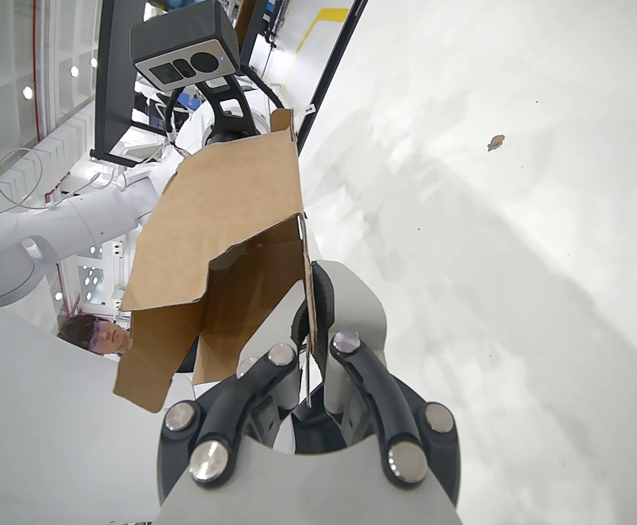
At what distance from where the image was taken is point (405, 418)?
0.204ft

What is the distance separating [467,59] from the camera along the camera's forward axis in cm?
24.4

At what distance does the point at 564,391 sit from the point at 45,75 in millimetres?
5873

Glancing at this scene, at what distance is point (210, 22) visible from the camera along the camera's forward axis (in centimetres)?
15.6

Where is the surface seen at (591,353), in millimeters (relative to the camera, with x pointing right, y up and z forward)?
(152, -51, 139)

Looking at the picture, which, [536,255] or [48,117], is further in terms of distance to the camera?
[48,117]

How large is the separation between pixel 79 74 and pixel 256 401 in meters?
6.12

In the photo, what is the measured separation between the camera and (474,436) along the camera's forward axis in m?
0.18

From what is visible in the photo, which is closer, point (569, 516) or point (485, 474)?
point (569, 516)

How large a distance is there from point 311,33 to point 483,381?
3.19 metres

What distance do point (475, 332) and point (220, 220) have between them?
195 mm

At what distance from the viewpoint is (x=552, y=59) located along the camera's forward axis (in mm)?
178

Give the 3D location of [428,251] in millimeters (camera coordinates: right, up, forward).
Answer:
(103, 8, 251)

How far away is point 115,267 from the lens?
142.17 inches

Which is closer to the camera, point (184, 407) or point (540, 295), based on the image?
point (184, 407)

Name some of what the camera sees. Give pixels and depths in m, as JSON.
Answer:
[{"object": "counter", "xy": [501, 284], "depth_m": 0.190}, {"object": "carton", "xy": [229, 208], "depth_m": 0.127}, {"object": "small brown scrap", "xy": [496, 141], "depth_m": 0.210}]

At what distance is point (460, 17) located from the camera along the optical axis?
0.26 metres

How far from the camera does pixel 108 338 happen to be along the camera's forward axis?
91.8cm
